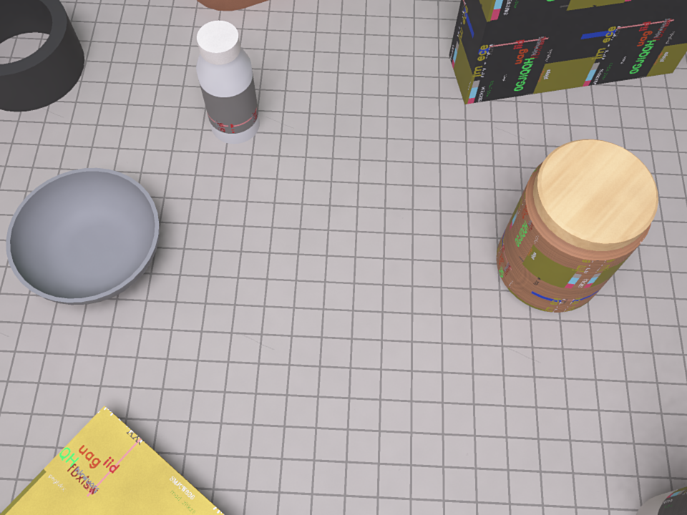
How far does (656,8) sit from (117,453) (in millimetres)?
518

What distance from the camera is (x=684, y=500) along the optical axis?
429mm

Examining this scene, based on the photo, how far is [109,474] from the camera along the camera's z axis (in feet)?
1.576

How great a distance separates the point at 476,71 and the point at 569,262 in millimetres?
202

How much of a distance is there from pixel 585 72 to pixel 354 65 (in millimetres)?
201

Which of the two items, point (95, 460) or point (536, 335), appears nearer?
point (95, 460)

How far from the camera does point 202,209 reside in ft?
1.936

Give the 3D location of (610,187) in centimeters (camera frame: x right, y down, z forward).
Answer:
(17.0, -4.4, 46.4)

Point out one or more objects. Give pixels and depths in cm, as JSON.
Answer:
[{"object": "jar", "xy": [576, 224], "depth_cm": 45.3}]

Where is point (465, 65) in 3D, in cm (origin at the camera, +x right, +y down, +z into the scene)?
(10.3, -16.2, 61.5)

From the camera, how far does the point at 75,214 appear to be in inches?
22.77

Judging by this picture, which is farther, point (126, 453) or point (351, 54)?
point (351, 54)

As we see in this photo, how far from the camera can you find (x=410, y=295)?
0.562 m

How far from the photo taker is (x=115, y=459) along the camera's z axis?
48.4cm

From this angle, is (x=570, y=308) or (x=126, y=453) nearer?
(x=126, y=453)

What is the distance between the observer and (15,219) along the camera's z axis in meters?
0.544

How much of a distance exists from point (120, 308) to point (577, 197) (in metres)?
0.339

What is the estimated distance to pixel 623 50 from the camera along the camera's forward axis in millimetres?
609
